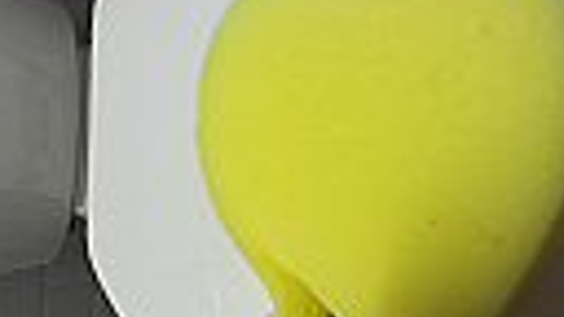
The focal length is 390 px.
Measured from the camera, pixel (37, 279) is 64.4 cm away.
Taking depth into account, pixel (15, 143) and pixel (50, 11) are 13.6 cm apart.
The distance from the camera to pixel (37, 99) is 38.9 cm.
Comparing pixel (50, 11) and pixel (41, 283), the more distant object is pixel (41, 283).
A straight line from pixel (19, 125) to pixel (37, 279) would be 37.3 cm long.
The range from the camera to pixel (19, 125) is 38.4 cm.
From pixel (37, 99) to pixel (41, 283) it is 39.8 cm.
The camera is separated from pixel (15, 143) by 38.7 cm.
